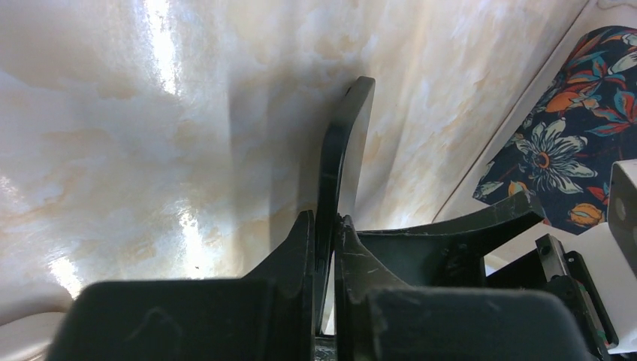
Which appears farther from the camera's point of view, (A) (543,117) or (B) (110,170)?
(A) (543,117)

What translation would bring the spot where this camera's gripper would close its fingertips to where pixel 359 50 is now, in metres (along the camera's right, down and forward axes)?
(0.016, -0.079, 0.000)

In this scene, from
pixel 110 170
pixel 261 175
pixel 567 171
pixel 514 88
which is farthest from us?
pixel 514 88

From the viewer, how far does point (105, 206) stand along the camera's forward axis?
0.338ft

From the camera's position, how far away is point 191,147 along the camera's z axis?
11.4cm

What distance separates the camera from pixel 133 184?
10.6 cm

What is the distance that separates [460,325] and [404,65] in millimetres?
172

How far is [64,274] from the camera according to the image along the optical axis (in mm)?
104

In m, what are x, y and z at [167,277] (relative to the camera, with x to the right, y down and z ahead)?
(-0.066, 0.041, 0.136)

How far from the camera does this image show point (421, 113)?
224 mm

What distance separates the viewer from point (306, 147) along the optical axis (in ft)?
0.515

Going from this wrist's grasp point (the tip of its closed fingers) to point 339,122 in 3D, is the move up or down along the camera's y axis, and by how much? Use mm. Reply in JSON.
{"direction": "up", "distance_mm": 40}

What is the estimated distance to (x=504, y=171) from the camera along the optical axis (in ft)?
1.203

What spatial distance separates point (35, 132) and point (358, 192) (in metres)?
0.168

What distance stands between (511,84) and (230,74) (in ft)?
1.058

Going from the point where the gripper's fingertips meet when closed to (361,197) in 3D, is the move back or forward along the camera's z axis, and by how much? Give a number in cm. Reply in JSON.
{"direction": "forward", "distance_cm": 7.6}

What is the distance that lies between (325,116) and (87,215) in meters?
0.102

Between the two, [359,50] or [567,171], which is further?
[567,171]

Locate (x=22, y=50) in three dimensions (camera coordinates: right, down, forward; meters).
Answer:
(-0.068, -0.029, 0.072)

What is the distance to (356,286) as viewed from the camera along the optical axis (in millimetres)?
71

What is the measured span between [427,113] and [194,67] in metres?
0.173

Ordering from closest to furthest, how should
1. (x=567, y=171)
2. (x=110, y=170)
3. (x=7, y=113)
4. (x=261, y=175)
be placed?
1. (x=7, y=113)
2. (x=110, y=170)
3. (x=261, y=175)
4. (x=567, y=171)

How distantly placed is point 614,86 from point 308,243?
36.1 centimetres

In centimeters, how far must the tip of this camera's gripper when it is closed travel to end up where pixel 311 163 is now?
3.4

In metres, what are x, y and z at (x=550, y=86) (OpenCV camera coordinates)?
(0.261, -0.108, 0.370)

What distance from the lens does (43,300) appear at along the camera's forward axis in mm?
104

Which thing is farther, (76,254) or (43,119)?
(76,254)
